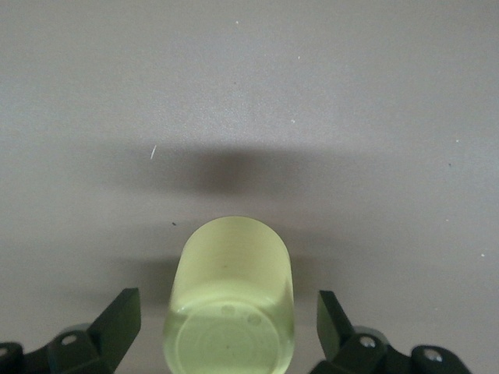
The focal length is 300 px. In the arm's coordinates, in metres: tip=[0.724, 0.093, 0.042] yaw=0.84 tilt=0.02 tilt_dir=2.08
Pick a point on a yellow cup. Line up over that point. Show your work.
Yellow cup: at (229, 311)
Going straight down, the gripper lands at: (231, 297)
Offset right in the image ≈ 0.001 m
Offset up in the image ≈ 0.013 m, after correcting for the viewing angle (in raw pixels, the point is below the landing spot)
Image right, in the arm's axes = (cos(yaw), sin(yaw)) = (cos(0.84), sin(0.84)) = (0.667, 0.745)
Image up, in the arm's axes = (-sin(yaw), cos(yaw)) = (-0.745, 0.667)
Move = offset right × image right + offset up × image up = 0.001 × (0.667, 0.745) + 0.013 × (-0.745, 0.667) = (-0.009, 0.009) m
Target = tip + move = (0.724, 0.093) + (-0.009, 0.009) = (0.715, 0.102) m
Distance to move = √((-0.009)² + 0.009²) = 0.013 m
Already lined up (within 0.02 m)? 0.013 < 0.02, so yes
